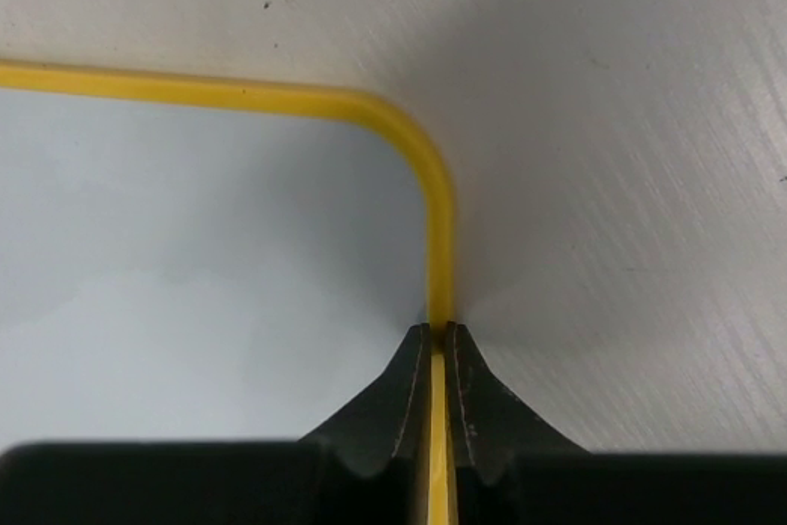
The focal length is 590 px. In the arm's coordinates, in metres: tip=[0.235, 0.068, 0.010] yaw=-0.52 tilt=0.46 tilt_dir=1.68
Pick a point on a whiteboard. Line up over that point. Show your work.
Whiteboard: pixel (156, 249)
Going straight down, the gripper lands at: (436, 333)
Error right in the picture ≈ -0.084 m
Error up in the picture ≈ 0.012 m
Picture right, in the arm's axes = (cos(yaw), sin(yaw)) = (cos(-0.52), sin(-0.52)) = (0.868, -0.497)
Picture up, in the arm's axes = (-sin(yaw), cos(yaw)) = (0.497, 0.868)
Move = error right * picture right + error up * picture up = -0.084 * (0.868, -0.497) + 0.012 * (0.497, 0.868) = (-0.067, 0.052) m
New position = tip + move = (0.235, 0.068) + (-0.067, 0.052) = (0.168, 0.120) m
Distance to move = sqrt((-0.067)^2 + 0.052^2) = 0.085 m
Lined up already (within 0.02 m)? 0.085 >= 0.02, so no
